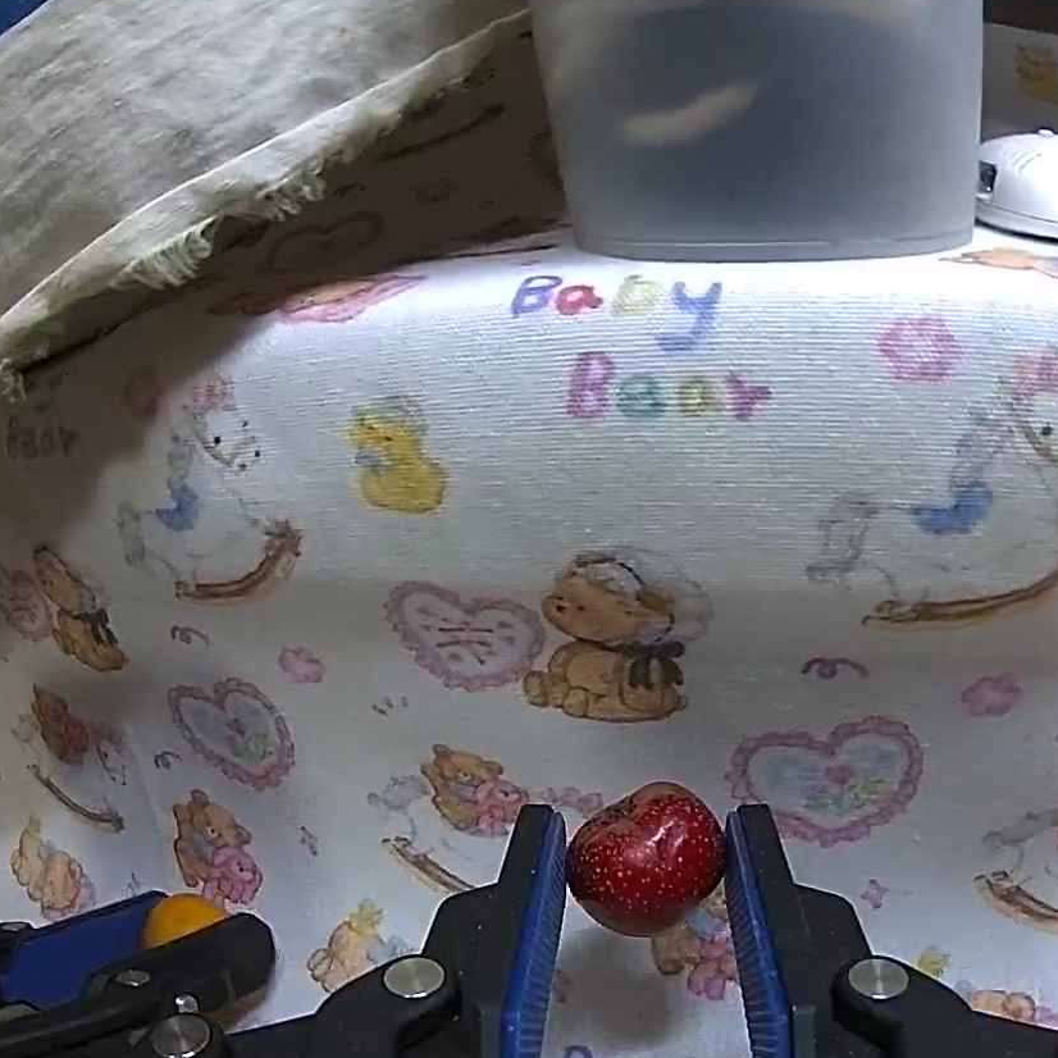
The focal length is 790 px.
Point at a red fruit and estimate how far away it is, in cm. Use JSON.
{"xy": [646, 857], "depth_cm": 11.2}
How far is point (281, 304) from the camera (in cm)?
11.6
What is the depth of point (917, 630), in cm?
12.0
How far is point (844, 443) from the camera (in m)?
0.10
